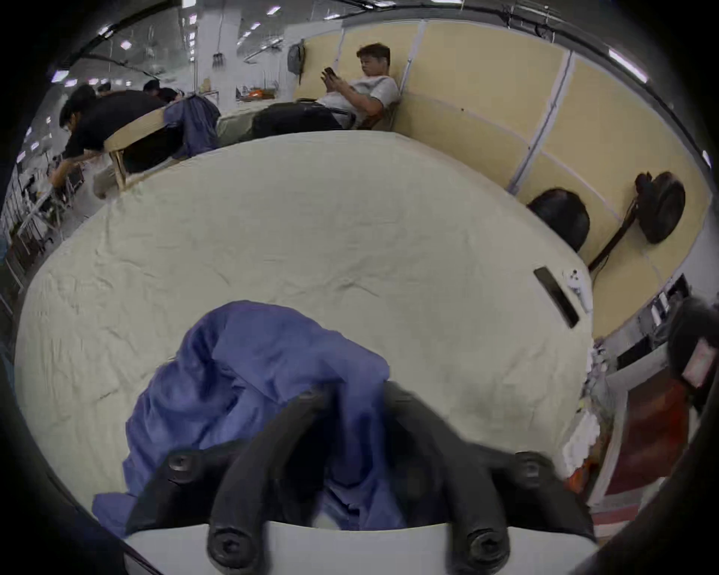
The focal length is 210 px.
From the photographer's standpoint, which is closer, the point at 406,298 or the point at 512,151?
the point at 406,298

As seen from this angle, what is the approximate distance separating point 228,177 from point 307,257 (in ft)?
1.192

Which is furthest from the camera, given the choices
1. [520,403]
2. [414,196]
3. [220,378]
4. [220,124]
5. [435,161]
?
[220,124]

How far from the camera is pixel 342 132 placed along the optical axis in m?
0.784

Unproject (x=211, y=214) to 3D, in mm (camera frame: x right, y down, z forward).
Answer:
(-286, -143, 329)

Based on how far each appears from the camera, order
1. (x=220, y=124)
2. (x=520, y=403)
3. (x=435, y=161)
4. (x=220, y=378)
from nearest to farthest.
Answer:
1. (x=220, y=378)
2. (x=520, y=403)
3. (x=435, y=161)
4. (x=220, y=124)

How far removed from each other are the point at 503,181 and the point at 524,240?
689 millimetres

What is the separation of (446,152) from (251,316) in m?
1.401

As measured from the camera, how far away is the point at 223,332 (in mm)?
134

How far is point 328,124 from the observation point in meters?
1.004

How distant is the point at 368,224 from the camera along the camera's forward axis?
0.366 metres

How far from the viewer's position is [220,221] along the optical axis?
12.61 inches

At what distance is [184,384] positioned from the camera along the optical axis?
0.108 metres

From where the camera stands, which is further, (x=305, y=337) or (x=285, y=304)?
(x=285, y=304)

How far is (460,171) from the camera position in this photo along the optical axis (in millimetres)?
689

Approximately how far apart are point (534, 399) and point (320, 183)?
565 millimetres

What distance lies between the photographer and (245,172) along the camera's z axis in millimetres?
441

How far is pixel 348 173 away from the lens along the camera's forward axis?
1.600 feet

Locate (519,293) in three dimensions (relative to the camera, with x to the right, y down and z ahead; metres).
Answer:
(0.301, 0.009, 0.328)

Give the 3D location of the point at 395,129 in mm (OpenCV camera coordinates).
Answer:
(258, -1159, 1259)

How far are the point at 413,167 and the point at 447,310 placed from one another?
535 millimetres

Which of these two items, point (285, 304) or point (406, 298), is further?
point (406, 298)

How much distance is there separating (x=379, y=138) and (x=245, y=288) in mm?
882
